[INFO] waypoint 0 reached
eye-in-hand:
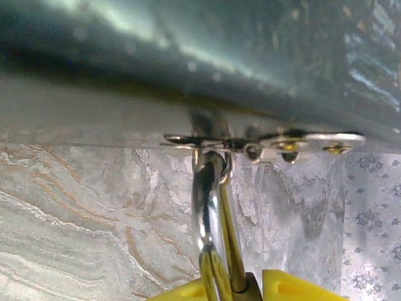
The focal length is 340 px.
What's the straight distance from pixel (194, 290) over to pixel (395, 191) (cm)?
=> 66cm
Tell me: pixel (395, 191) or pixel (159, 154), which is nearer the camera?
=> Pixel (159, 154)
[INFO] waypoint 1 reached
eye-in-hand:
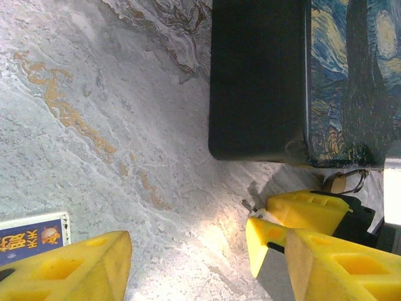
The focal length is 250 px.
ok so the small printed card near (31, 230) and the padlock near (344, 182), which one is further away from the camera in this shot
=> The padlock
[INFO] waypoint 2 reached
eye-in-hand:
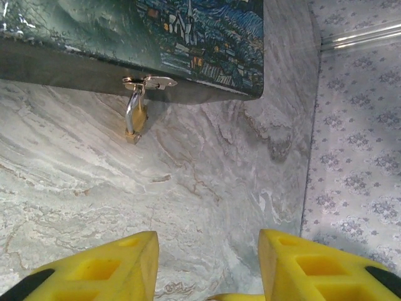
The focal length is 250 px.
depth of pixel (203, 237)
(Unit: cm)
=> 30cm
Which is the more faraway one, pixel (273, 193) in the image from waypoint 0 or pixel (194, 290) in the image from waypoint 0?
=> Pixel (273, 193) in the image from waypoint 0
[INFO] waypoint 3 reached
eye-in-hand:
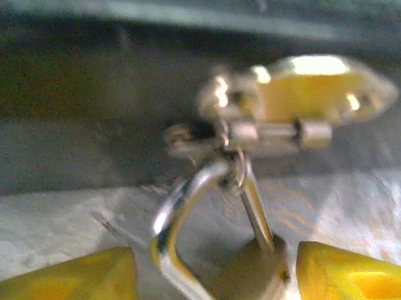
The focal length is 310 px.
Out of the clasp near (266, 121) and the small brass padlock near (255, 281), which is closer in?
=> The clasp
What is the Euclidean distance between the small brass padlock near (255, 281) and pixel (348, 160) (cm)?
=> 6cm
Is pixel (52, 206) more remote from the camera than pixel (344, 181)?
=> No
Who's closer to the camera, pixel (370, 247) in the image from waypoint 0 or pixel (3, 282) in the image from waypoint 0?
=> Pixel (3, 282) in the image from waypoint 0
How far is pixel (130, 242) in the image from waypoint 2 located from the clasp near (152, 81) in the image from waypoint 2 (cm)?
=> 9cm
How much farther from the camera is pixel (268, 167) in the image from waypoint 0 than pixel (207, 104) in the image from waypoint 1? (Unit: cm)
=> 10cm
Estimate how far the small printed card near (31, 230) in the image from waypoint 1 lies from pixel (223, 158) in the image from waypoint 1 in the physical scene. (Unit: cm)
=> 12cm
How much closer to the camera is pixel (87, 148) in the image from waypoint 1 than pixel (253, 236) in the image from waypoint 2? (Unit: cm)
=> 26cm
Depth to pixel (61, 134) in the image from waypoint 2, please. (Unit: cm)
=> 18cm
